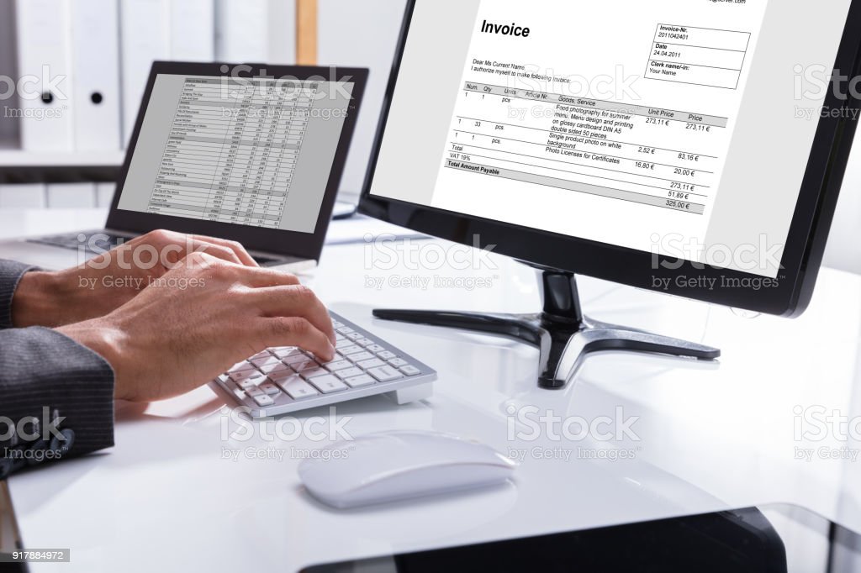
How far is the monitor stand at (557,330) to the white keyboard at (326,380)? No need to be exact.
Around 207 millimeters, point to point.

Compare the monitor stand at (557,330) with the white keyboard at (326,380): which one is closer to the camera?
The white keyboard sits closer.

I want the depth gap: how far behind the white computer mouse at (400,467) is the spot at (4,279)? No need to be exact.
244 millimeters, approximately.

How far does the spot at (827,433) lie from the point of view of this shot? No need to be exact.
Somewhere near 739 millimeters.

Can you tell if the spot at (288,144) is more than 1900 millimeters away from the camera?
no

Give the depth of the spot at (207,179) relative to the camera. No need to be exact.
1117 millimeters, roughly.

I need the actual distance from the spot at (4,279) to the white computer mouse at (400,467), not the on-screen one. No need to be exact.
I get 384 millimeters.

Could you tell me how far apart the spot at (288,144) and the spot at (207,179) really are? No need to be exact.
I'd say 89 millimeters.

